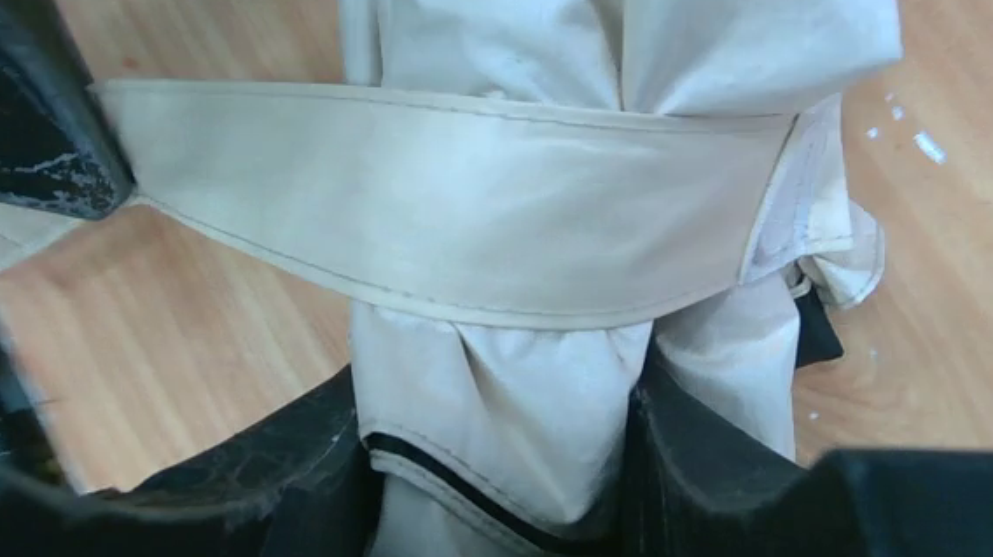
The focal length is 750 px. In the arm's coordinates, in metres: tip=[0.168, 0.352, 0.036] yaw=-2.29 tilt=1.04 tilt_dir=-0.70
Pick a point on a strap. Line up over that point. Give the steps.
Strap: at (476, 210)
Where the gripper would land: (518, 339)
Error right in the image ~ -0.001 m
Error up in the image ~ 0.014 m
Image right, in the arm's axes = (cos(yaw), sin(yaw)) = (cos(-2.29), sin(-2.29)) = (-0.659, -0.752)
Image up, in the arm's axes = (-sin(yaw), cos(yaw)) = (0.752, -0.659)
Move = error right * image right + error up * image up = -0.001 * (-0.659, -0.752) + 0.014 * (0.752, -0.659) = (0.011, -0.008) m
New position = tip + move = (0.168, 0.352) + (0.011, -0.008) = (0.179, 0.344) m
Length of the move = sqrt(0.011**2 + (-0.008)**2) = 0.014 m
Lined up already (within 0.02 m)? 0.014 < 0.02, so yes
